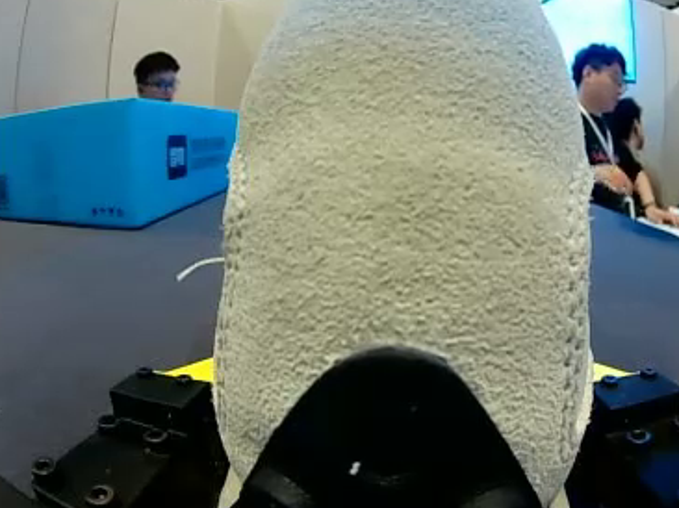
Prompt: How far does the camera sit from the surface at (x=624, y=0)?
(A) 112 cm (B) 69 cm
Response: (A)

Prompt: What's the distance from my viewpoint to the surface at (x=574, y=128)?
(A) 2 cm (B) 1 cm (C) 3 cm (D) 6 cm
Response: (D)

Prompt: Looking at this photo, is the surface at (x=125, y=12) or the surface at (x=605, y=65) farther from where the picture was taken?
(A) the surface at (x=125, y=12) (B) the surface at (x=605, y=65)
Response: (A)

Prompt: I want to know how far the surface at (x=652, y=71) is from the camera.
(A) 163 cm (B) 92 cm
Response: (A)

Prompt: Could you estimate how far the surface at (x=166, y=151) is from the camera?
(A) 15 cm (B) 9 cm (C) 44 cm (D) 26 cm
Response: (C)

